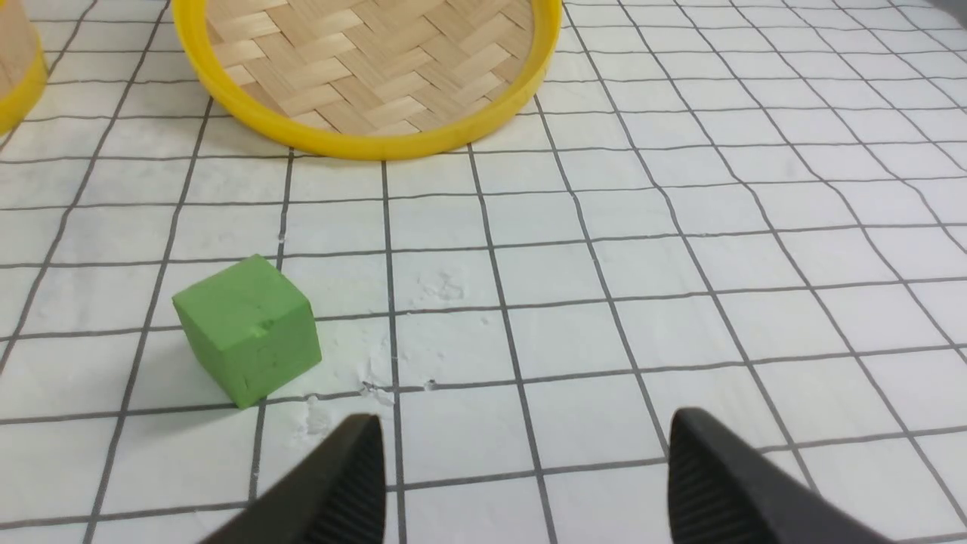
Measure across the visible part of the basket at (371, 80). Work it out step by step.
Real span ~ 17.7 cm
Edges: (200, 79), (542, 79)
Apparent span = 542 - 200 = 342 px
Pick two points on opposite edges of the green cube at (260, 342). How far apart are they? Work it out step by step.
Real span ~ 4.5 cm
Edges: (217, 273), (286, 382)
Apparent span = sqrt((286 - 217)**2 + (382 - 273)**2) = 129 px
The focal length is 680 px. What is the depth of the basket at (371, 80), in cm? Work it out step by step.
Depth = focal length * real span / apparent span = 680 * 17.7 / 342 = 35.2 cm
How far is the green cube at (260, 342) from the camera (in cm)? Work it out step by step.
Depth = focal length * real span / apparent span = 680 * 4.5 / 129 = 23.7 cm
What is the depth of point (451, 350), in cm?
26.9
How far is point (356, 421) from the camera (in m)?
0.111
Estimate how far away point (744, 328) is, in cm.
28.7
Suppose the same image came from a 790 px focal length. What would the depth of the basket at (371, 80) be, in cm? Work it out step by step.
Depth = focal length * real span / apparent span = 790 * 17.7 / 342 = 40.9 cm
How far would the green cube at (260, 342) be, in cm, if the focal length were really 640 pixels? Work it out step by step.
Depth = focal length * real span / apparent span = 640 * 4.5 / 129 = 22.3 cm
